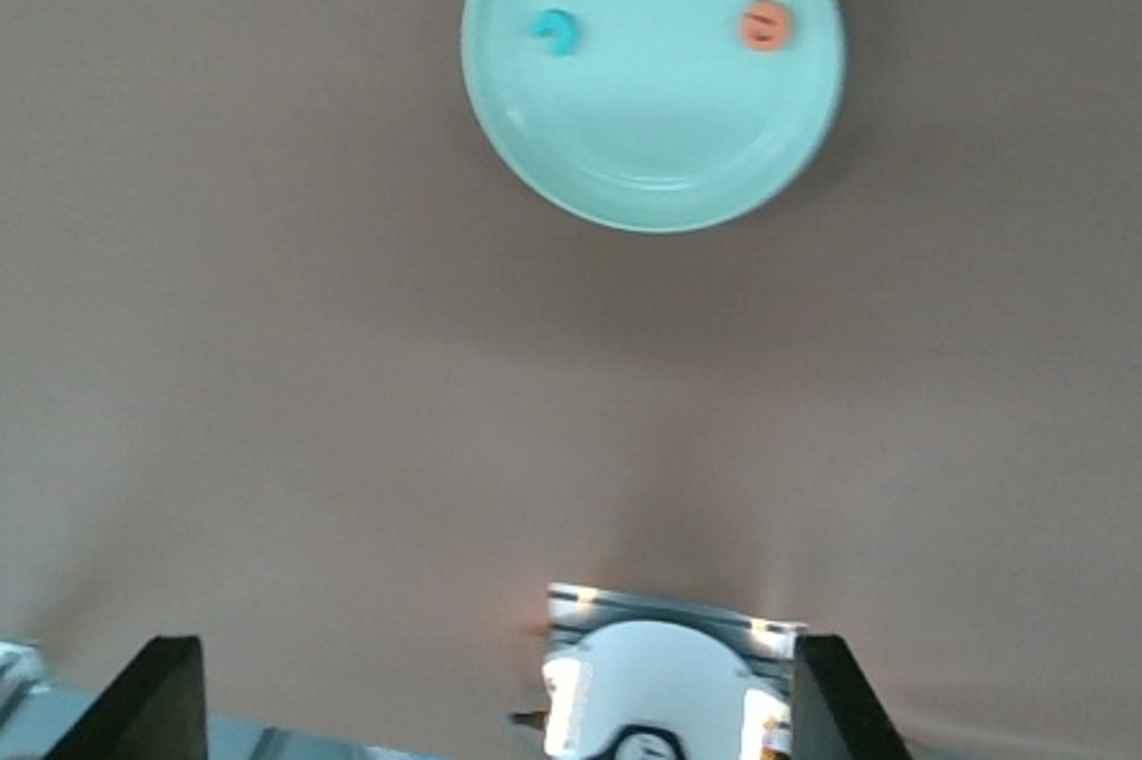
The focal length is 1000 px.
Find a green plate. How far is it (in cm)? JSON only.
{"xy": [653, 155], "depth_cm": 56.2}
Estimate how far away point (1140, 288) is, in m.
0.553
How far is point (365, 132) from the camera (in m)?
0.600
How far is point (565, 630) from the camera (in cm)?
80.6
